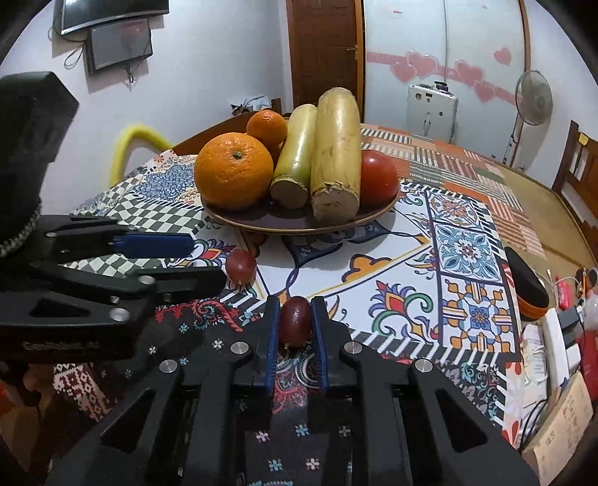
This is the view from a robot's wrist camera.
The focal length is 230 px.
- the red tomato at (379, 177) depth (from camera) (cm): 16.6
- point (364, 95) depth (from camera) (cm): 163.9
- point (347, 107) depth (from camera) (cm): 15.2
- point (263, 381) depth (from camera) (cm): 6.7
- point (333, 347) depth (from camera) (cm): 8.1
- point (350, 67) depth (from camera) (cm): 189.6
